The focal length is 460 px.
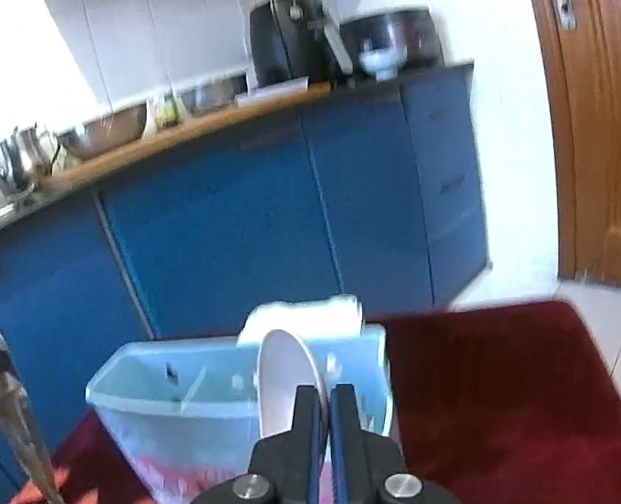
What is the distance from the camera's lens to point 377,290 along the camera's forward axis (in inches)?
48.35

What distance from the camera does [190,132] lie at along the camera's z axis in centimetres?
77.4

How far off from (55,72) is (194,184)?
2.088ft

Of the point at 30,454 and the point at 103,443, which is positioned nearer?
the point at 30,454

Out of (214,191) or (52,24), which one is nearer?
(214,191)

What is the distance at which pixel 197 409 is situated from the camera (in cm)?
22.8

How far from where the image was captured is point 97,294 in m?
0.712

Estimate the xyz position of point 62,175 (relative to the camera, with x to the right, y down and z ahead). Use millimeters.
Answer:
(-483, -156, 784)

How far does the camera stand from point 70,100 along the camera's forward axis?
1.066m

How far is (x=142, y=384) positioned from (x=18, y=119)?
40.52 inches

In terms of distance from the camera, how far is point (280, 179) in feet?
3.120

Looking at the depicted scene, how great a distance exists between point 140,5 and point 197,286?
2.990 ft

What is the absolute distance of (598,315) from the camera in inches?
48.84

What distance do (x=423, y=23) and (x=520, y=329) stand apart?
119.5 centimetres

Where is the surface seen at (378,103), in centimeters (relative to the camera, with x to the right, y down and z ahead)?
(17.4, -38.9, 113.1)

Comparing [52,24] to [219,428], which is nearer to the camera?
[219,428]

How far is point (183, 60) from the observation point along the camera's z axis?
127.9 centimetres
